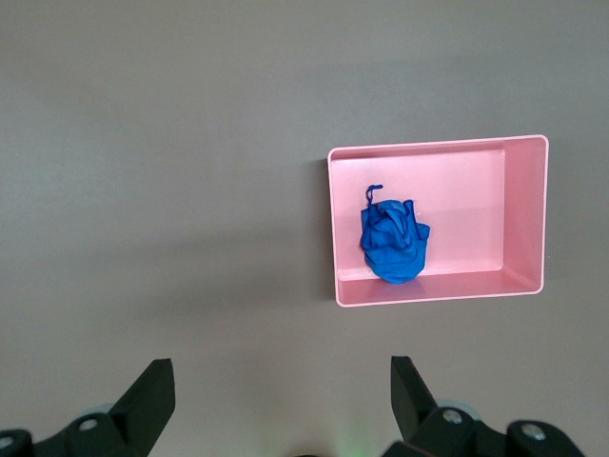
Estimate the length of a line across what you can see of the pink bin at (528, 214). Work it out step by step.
True size: about 33.2 cm
Edges: (332, 228), (545, 214)
Size in pixels = sqrt((545 - 332)^2 + (228 - 214)^2) = 213 px
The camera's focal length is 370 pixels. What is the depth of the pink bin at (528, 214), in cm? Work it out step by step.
Distance from the camera = focal length * true size / size in pixels = 370 * 33.2 / 213 = 57.7 cm
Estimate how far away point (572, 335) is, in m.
0.677
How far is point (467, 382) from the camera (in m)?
0.693
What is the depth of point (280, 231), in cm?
64.6
